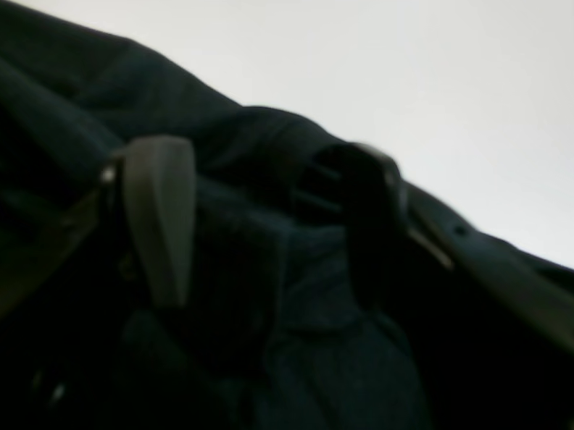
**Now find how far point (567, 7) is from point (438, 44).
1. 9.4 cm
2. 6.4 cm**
1

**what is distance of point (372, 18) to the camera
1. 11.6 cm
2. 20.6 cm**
2

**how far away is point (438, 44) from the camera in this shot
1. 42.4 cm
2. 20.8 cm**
2

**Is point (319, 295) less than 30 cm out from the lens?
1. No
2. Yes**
2

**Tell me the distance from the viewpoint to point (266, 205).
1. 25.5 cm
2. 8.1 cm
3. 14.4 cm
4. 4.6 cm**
3

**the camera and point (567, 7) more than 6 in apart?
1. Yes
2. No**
1

